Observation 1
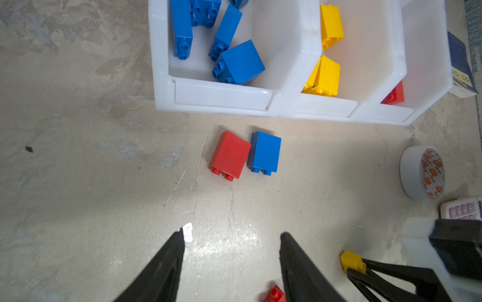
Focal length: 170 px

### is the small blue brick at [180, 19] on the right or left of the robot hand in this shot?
left

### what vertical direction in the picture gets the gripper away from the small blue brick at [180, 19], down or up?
down

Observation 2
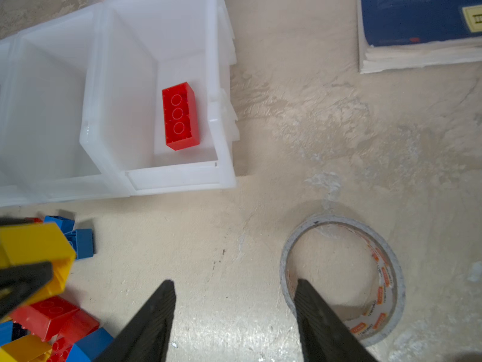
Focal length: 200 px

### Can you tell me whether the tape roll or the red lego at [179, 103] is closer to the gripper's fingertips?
the tape roll

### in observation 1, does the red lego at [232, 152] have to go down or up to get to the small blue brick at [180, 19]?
up

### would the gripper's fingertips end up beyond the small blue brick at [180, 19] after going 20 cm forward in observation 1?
yes

